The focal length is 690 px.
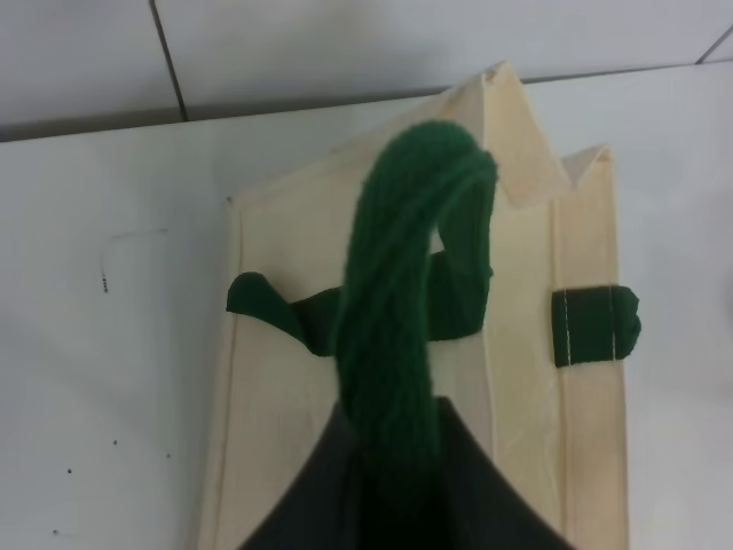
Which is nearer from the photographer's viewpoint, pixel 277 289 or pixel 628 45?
pixel 277 289

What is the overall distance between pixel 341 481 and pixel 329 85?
0.44 metres

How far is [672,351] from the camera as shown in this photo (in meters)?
0.50

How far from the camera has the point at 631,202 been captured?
51.9 cm

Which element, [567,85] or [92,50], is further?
[567,85]

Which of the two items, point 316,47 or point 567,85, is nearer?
point 316,47

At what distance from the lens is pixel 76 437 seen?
0.43m

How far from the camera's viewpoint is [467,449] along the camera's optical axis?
0.10 meters

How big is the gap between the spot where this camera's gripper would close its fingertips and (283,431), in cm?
30.5

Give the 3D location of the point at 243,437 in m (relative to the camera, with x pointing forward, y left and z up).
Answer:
(0.431, 0.080, -0.098)

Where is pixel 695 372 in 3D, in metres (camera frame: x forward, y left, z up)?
(0.494, -0.228, -0.066)

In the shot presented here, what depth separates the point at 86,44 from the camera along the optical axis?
1.335 ft

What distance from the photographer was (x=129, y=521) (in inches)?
16.75

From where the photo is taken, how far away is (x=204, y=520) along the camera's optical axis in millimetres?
429

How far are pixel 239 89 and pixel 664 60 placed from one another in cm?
32.7

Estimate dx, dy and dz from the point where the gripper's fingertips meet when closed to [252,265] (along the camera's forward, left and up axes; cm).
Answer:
(32.9, 8.2, 3.9)

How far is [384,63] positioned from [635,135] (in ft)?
0.66

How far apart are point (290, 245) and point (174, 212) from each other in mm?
93

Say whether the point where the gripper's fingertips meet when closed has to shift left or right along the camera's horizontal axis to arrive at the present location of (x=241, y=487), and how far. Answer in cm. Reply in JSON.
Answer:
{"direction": "left", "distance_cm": 8.4}

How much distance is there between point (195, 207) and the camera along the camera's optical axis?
47.5 centimetres

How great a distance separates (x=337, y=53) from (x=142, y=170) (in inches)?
6.06

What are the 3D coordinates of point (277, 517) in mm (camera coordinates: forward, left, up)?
(84, 11, -29)

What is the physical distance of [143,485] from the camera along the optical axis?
0.43 metres

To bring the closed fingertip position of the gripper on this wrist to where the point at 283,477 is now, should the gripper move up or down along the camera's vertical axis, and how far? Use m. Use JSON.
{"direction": "down", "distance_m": 0.087}

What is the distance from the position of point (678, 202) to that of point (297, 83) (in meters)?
0.29
